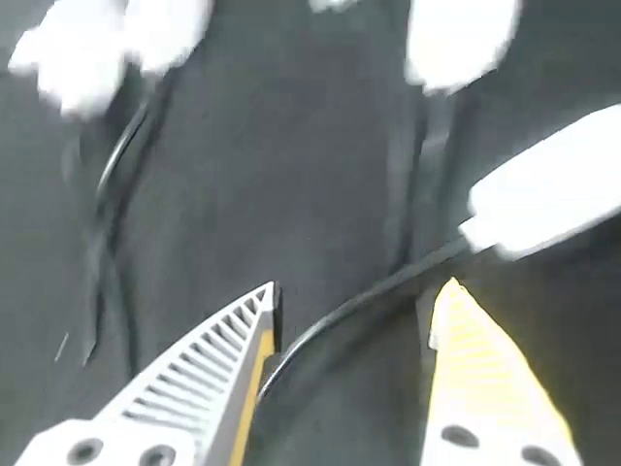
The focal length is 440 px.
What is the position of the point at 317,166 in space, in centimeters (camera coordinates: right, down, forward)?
(0.7, -2.6, 18.7)

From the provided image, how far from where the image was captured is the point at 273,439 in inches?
6.26

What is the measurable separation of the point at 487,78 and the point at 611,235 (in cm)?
7.6

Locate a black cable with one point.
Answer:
(320, 331)

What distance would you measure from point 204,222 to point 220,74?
75 millimetres

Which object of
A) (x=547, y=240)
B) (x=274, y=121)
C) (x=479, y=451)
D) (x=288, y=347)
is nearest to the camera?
(x=479, y=451)

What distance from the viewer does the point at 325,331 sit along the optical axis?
0.544ft

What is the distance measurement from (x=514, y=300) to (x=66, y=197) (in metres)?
0.200

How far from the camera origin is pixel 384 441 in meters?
0.151

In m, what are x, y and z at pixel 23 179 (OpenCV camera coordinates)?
(-0.139, -0.024, 0.222)

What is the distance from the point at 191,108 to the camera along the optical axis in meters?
0.210

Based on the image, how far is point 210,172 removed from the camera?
0.650ft

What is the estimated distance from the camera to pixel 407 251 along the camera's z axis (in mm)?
168

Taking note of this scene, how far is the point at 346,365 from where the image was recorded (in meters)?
0.161

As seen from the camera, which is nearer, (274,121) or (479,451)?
(479,451)

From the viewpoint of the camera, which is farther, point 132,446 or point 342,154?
point 342,154

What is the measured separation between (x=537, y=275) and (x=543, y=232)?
0.071 ft

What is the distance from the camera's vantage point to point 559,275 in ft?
0.503
